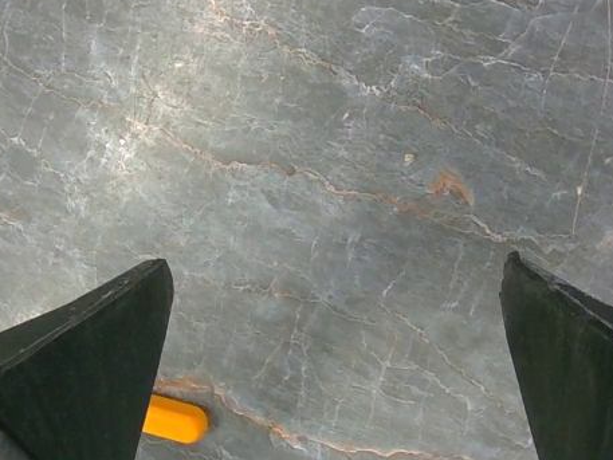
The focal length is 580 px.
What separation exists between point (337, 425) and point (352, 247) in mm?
91

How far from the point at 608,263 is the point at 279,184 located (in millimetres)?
148

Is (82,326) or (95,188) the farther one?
(95,188)

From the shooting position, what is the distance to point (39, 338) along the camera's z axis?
9.4 cm

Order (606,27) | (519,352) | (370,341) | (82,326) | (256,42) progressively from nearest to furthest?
(82,326) → (519,352) → (606,27) → (256,42) → (370,341)

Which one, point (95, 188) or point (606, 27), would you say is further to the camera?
point (95, 188)

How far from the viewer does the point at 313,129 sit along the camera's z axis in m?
0.255

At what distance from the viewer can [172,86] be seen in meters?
0.264

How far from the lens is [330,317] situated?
0.275 metres

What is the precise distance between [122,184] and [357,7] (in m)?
0.137

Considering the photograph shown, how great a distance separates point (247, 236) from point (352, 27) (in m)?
0.105

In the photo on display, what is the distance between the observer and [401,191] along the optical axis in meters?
0.253

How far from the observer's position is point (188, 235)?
280 millimetres

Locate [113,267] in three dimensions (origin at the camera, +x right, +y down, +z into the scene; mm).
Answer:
(-95, 18, 293)

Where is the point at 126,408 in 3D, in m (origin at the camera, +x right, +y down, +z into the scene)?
(-0.036, 0.036, 0.122)

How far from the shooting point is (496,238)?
249mm

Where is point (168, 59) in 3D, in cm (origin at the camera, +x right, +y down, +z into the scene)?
(-6.2, -7.7, 26.2)

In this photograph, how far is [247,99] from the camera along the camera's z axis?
10.17 inches

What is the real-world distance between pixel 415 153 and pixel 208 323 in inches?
5.11

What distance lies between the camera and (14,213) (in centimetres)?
29.7

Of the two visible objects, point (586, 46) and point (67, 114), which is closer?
point (586, 46)

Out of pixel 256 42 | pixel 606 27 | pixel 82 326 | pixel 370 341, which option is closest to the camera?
pixel 82 326

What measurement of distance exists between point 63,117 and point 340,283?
0.153 meters
